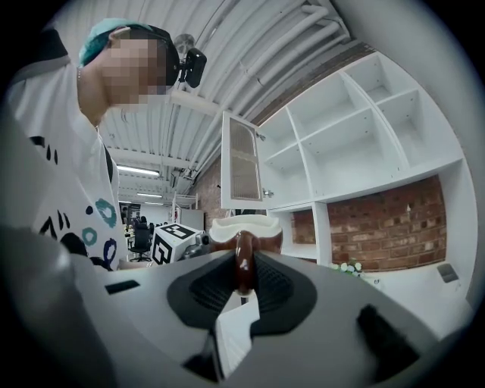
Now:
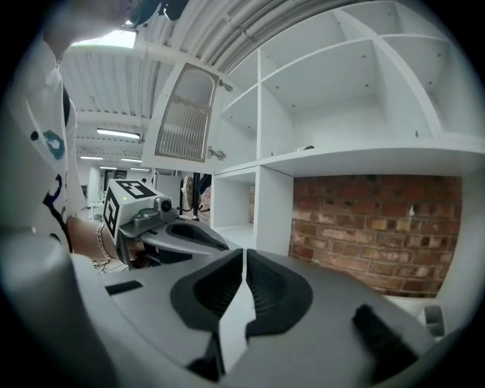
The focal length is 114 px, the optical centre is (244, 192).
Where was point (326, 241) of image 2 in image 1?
[356, 244]
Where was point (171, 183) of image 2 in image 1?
[195, 216]
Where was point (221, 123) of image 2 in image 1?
[265, 169]
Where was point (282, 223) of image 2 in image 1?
[326, 236]
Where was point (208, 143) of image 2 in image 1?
[262, 186]
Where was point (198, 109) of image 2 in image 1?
[249, 159]
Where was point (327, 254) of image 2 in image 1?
[359, 253]
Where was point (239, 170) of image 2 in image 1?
[297, 205]
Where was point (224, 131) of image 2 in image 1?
[268, 174]
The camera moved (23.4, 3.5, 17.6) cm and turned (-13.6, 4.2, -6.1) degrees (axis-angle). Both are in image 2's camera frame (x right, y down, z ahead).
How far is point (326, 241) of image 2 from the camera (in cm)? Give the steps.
Match in image 1: (356, 244)
Lens distortion: too large to triangulate
Depth by eye ≈ 40.3 cm
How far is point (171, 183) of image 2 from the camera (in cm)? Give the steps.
Match in image 1: (195, 216)
Lens distortion: too large to triangulate
Depth by eye ≈ 209.2 cm
